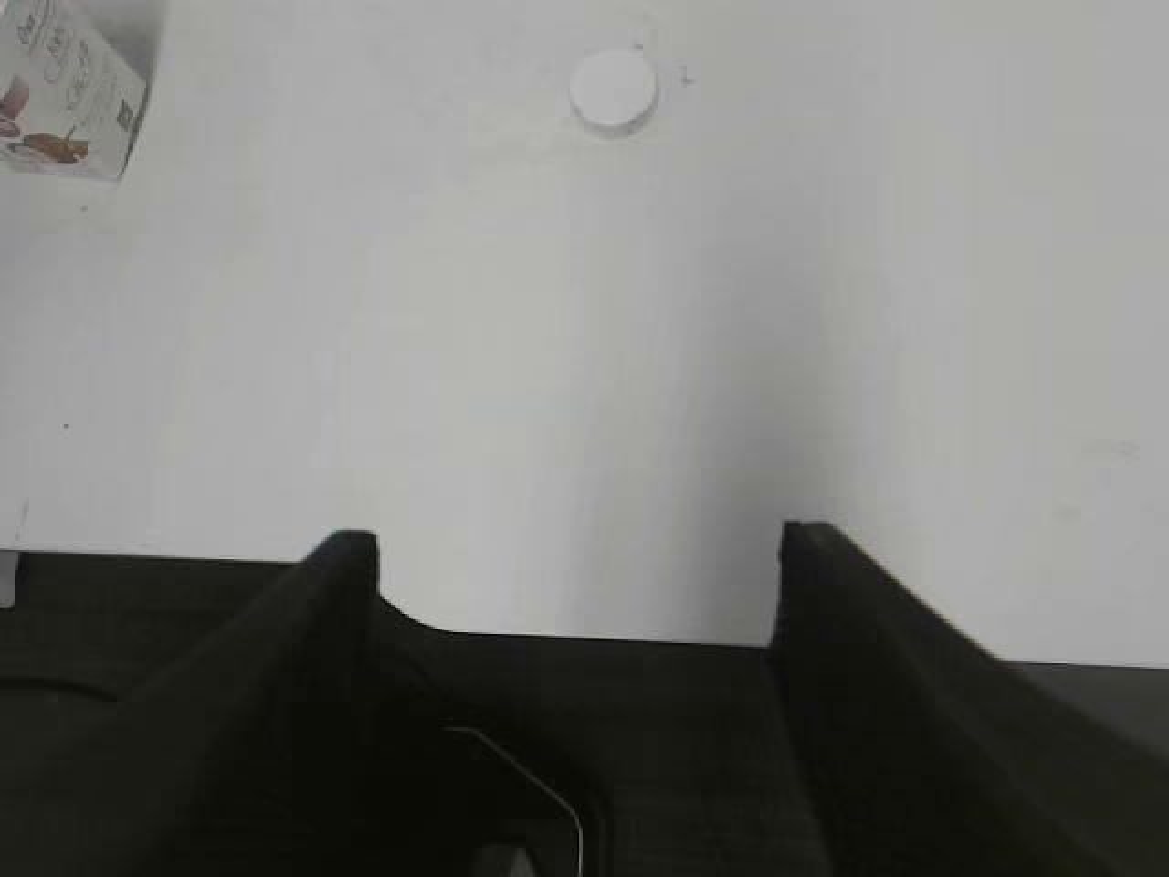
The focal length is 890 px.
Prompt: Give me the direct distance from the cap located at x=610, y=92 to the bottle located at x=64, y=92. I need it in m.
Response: Approx. 0.229 m

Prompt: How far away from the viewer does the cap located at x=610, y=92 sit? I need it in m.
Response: Approx. 0.413 m

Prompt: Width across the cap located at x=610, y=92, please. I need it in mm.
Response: Approx. 40 mm

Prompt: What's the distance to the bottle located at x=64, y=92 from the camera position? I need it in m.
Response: Approx. 0.369 m

